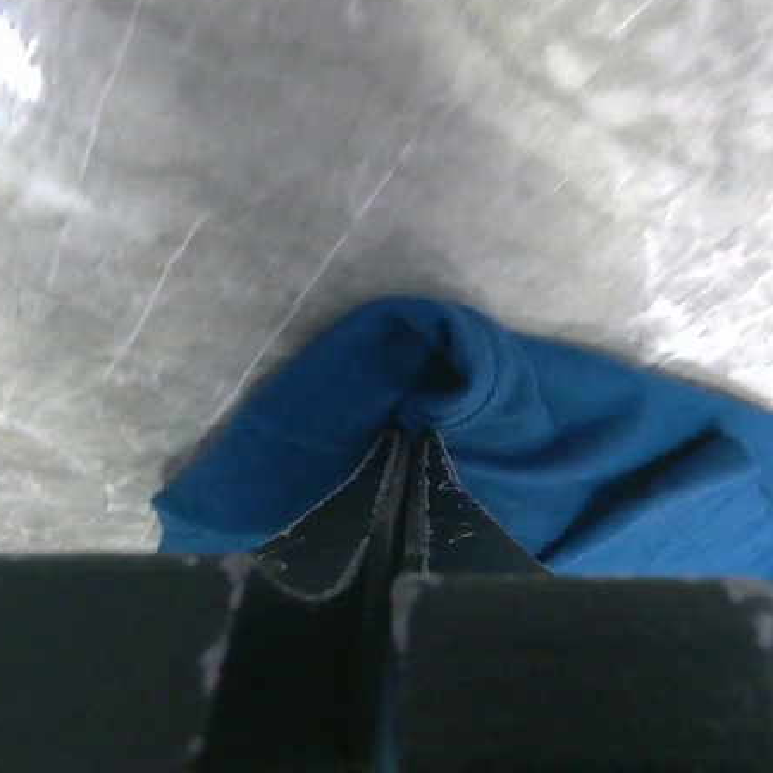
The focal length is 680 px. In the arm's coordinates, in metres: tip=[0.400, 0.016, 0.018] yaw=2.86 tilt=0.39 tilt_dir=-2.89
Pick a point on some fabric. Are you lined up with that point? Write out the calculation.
Fabric: at (582, 446)
Going straight down, the gripper lands at: (405, 422)
Error right in the image: about 0.042 m
Error up in the image: about -0.014 m
Image right, in the arm's axes = (cos(yaw), sin(yaw)) = (cos(2.86), sin(2.86)) = (-0.961, 0.278)
Image up, in the arm's axes = (-sin(yaw), cos(yaw)) = (-0.278, -0.961)
Move = error right * image right + error up * image up = 0.042 * (-0.961, 0.278) + (-0.014) * (-0.278, -0.961) = (-0.036, 0.025) m
Target = tip + move = (0.400, 0.016) + (-0.036, 0.025) = (0.364, 0.041) m
Distance to move = sqrt((-0.036)^2 + 0.025^2) = 0.044 m
Lined up (within 0.02 m)? 0.044 >= 0.02, so no
